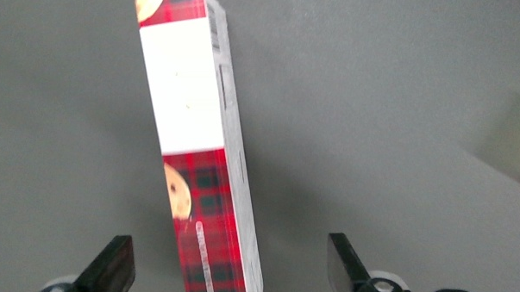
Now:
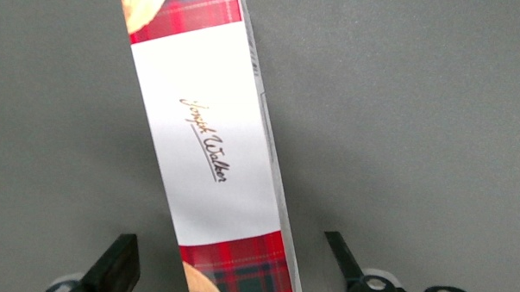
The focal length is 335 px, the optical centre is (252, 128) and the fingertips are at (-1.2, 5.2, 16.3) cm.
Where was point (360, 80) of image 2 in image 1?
[303, 65]
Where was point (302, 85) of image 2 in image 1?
[261, 65]
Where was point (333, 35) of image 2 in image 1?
[284, 30]
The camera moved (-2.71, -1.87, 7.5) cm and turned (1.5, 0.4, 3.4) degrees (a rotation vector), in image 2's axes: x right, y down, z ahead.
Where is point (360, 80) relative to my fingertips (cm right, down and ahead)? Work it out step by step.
Same point in image 1: (303, 65)
Lens distortion: small
Corrected for the turn = (303, 65) rotated by (-1.5, -0.4, -3.4) degrees = (297, 71)
Parallax in x = 297 - 360 = -63 px
Pixels from centre = 297 - 252 = 45 px
Depth = (focal length × move right - pixels from centre × move ahead) / parallax = (335 × (-2.71) - 45 × 7.5) / (-63) = (-907.85 - 337.5) / (-63) = -1245.35 / (-63) = 19.8 cm
Right of the camera = (x - centre x) × depth / focal length = (360 - 252) × 19.8 / 335 = 6.4 cm
Down from the camera = (y - centre y) × depth / focal length = (80 - 128) × 19.8 / 335 = -2.8 cm
From the fingertips = (right, down, depth) - fingertips = (6.4, -2.8, 19.8) - (-1.2, 5.2, 16.3) = (7.6, -8.0, 3.5) cm
Between the fingers? no
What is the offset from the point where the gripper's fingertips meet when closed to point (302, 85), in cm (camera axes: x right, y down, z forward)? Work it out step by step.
Same point in image 1: (261, 65)
Lens distortion: small
Corrected for the turn = (261, 65) rotated by (-1.5, -0.4, -3.4) degrees = (255, 74)
Parallax in x = 255 - 302 = -47 px
Pixels from centre = 255 - 252 = 3 px
Depth = (focal length × move right - pixels from centre × move ahead) / parallax = (335 × (-2.71) - 3 × 7.5) / (-47) = (-907.85 - 22.5) / (-47) = -930.35 / (-47) = 19.8 cm
Right of the camera = (x - centre x) × depth / focal length = (302 - 252) × 19.8 / 335 = 3.0 cm
Down from the camera = (y - centre y) × depth / focal length = (85 - 128) × 19.8 / 335 = -2.5 cm
From the fingertips = (right, down, depth) - fingertips = (3.0, -2.5, 19.8) - (-1.2, 5.2, 16.3) = (4.2, -7.7, 3.5) cm
Between the fingers? no
